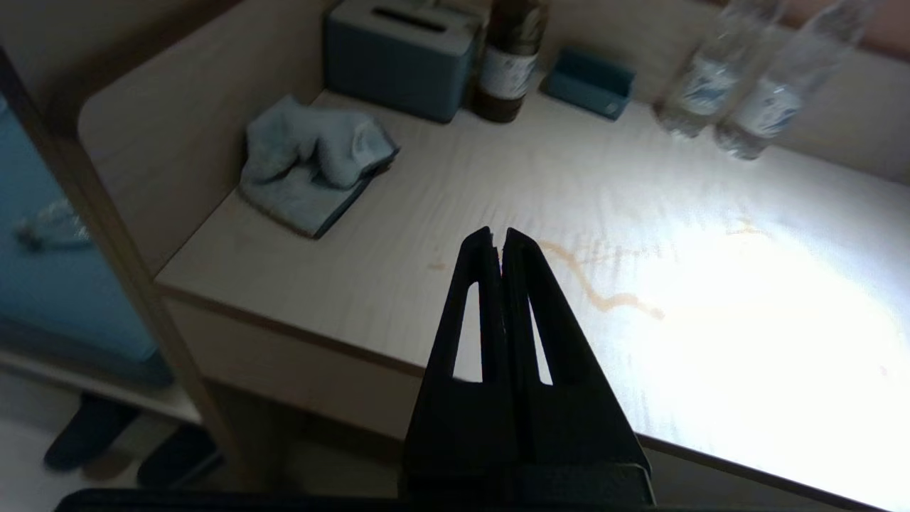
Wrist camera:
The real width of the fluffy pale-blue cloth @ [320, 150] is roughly 11 cm.
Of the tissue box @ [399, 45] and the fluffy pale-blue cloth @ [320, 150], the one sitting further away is the tissue box.
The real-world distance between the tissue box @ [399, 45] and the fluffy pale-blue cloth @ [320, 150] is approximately 16 cm.
